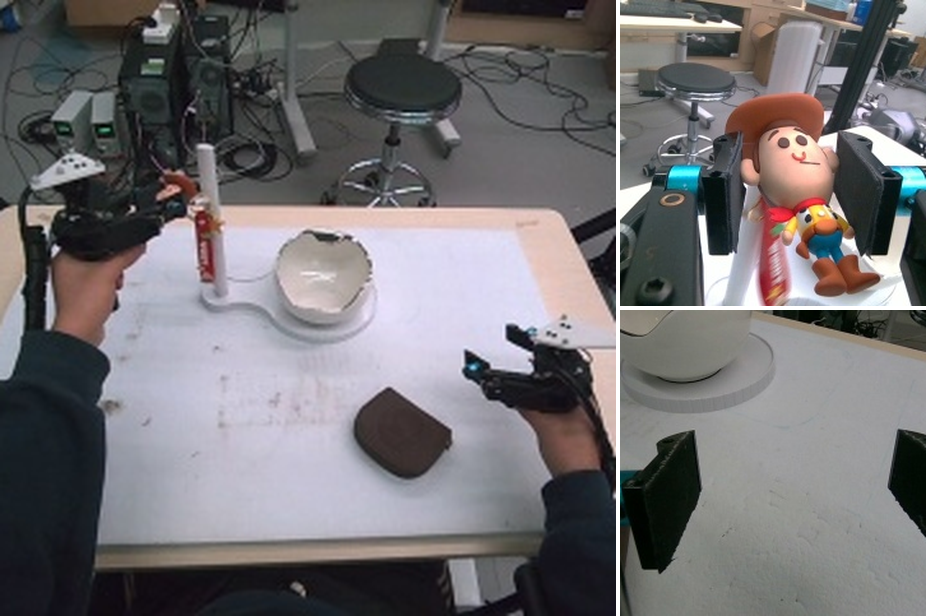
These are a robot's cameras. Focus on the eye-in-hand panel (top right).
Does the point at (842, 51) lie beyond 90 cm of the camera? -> Yes.
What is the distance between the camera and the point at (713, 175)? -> I'd estimate 8.3 cm.
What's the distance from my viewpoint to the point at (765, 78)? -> 254.1 cm.
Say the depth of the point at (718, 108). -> The depth is 198.4 cm.
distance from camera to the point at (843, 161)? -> I'd estimate 10.6 cm.
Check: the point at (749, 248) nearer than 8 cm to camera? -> No.
